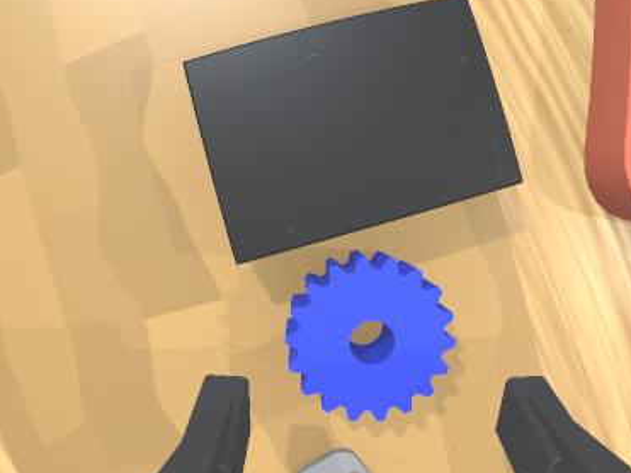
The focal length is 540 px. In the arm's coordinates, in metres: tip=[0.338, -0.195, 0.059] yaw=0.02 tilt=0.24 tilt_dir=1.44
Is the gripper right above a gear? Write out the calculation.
Gear: pixel (380, 359)
Spot straight below the gripper: (367, 381)
Offset right in the image ≈ 0.003 m
Offset up in the image ≈ 0.006 m
Image right, in the arm's axes = (cos(yaw), sin(yaw)) = (cos(0.02), sin(0.02)) = (1.000, 0.020)
Image up, in the arm's axes = (-sin(yaw), cos(yaw)) = (-0.020, 1.000)
Move = offset right × image right + offset up × image up = 0.003 × (1.000, 0.020) + 0.006 × (-0.020, 1.000) = (0.003, 0.006) m
New position = tip + move = (0.338, -0.195) + (0.003, 0.006) = (0.341, -0.189) m
Length of the move = √(0.003² + 0.006²) = 0.007 m
Lined up (within 0.02 m)? 0.007 < 0.02, so yes
